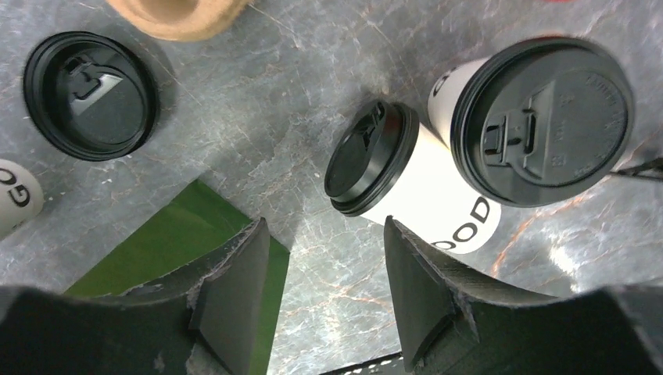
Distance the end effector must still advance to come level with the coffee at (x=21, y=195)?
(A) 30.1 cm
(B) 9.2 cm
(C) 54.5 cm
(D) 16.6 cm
B
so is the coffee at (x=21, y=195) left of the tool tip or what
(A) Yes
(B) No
A
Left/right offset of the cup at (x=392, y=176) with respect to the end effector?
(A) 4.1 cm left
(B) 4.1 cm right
B
